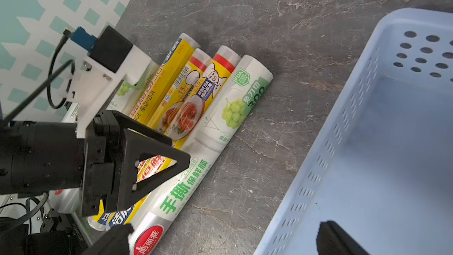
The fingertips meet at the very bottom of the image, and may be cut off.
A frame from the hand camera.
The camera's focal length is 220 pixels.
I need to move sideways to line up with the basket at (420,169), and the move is nineteen centimetres to the right.
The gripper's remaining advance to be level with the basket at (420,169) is ten centimetres.
